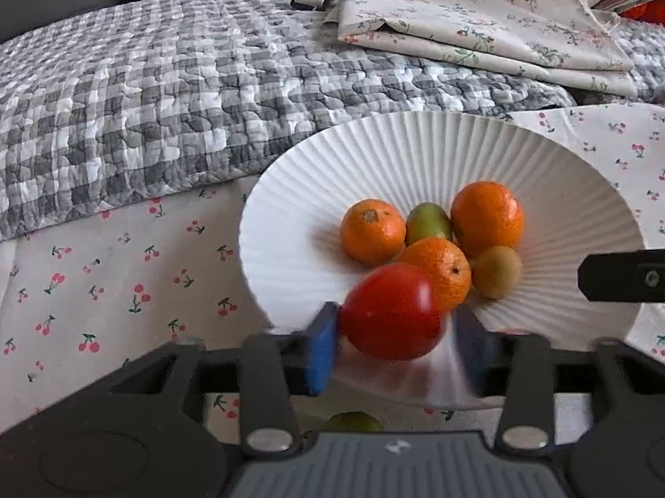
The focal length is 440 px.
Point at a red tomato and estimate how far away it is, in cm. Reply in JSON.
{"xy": [391, 317], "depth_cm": 13.3}
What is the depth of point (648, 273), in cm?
11.4
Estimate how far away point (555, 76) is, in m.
0.376
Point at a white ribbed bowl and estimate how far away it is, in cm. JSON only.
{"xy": [410, 159], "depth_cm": 28.7}
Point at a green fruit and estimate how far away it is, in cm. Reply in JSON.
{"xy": [426, 219], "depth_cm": 23.4}
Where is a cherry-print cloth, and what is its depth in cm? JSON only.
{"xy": [38, 314], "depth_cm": 19.6}
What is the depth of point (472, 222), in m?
0.228
